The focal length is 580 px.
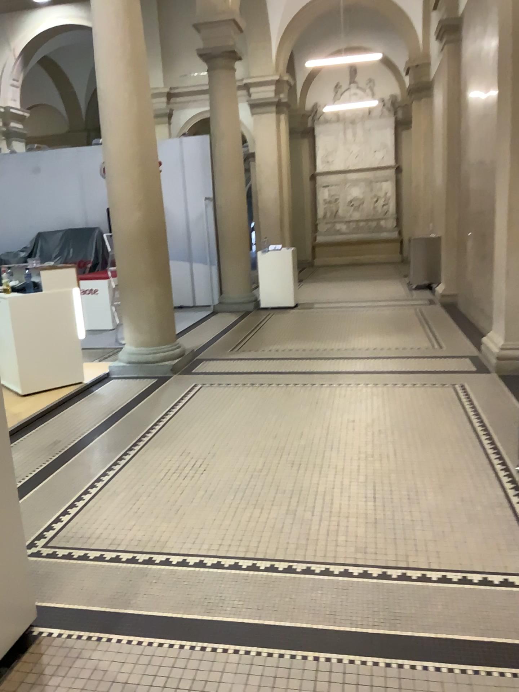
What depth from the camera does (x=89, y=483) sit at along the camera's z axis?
3432mm

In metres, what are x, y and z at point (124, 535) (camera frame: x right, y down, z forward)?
(-0.66, 0.97, 2.83)

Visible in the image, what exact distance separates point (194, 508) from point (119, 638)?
982 millimetres

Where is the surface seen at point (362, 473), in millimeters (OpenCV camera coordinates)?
(612, 794, 3395)

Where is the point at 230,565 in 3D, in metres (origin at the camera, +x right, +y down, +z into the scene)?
(-0.13, 1.00, 2.54)

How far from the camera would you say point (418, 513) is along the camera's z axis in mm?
2887

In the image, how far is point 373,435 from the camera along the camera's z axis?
156 inches

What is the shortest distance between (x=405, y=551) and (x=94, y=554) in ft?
4.66

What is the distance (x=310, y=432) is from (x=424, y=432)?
2.55ft

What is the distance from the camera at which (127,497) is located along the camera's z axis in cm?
325

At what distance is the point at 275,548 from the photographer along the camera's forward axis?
2648mm

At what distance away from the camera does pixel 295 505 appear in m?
3.05

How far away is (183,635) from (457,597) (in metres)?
1.06

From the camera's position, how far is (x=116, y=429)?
434cm

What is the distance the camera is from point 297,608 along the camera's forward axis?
7.33 ft

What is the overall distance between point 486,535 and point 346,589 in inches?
30.5

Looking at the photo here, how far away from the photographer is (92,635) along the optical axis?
2.16 m
